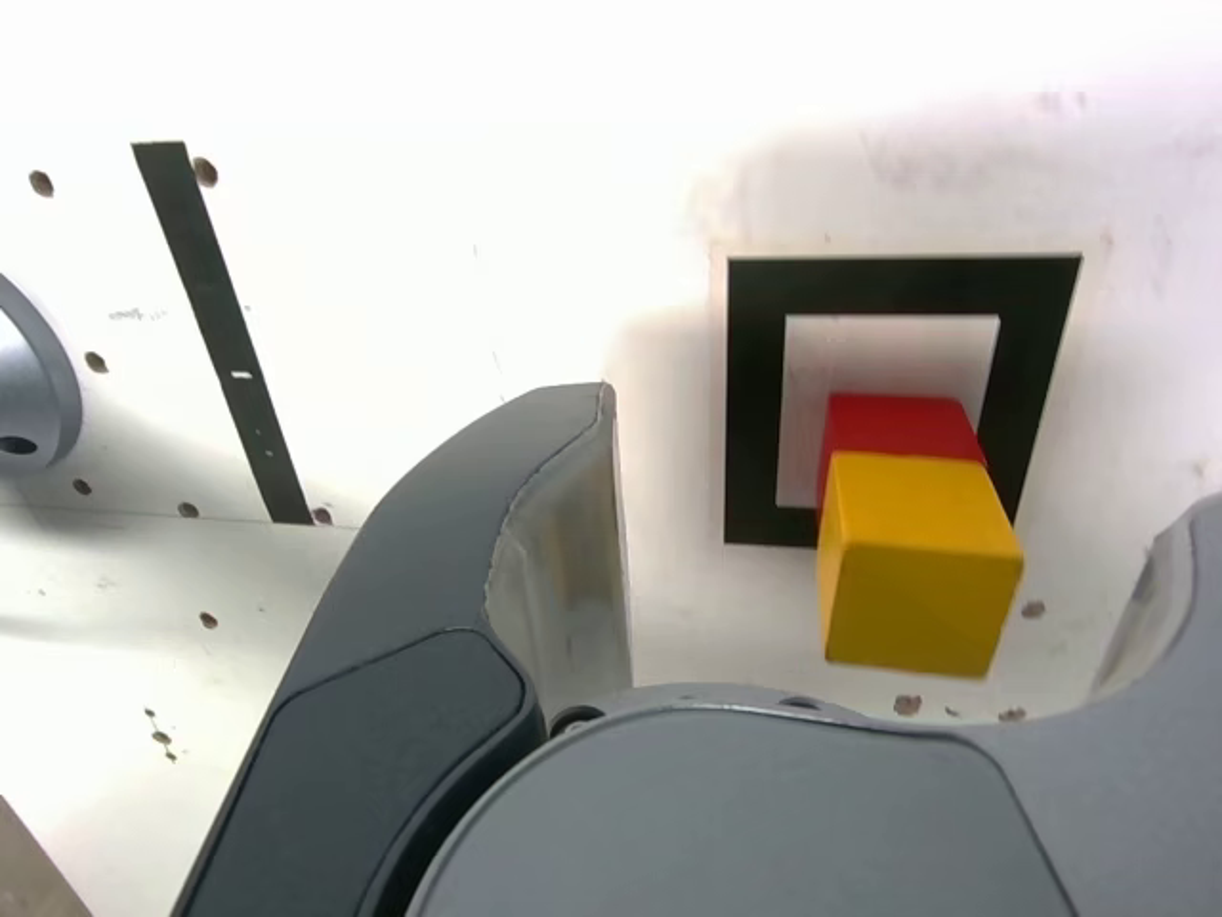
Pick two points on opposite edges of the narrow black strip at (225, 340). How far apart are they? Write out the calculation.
Physical size ≈ 14.8 cm
Endpoints: (157, 144), (289, 523)
Size in pixels = sqrt((289 - 157)^2 + (523 - 144)^2) = 401 px
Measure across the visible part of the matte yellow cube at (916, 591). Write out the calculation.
Physical size ≈ 5.5 cm
Endpoints: (910, 669), (929, 458)
Size in pixels = sqrt((929 - 910)^2 + (669 - 458)^2) = 212 px
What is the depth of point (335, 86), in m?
0.218
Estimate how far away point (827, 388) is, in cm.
23.8
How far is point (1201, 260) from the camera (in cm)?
20.0
